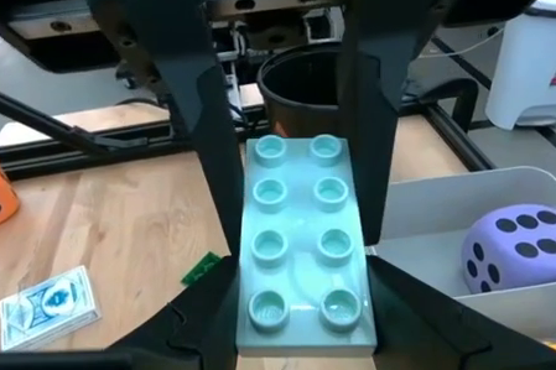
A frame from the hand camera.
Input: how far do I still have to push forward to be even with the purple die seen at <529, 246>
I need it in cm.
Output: 19.7 centimeters
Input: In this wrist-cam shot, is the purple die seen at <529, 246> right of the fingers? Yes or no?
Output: yes
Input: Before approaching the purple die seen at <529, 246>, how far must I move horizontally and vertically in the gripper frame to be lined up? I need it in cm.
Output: right by 20.8 centimeters, down by 9.1 centimeters
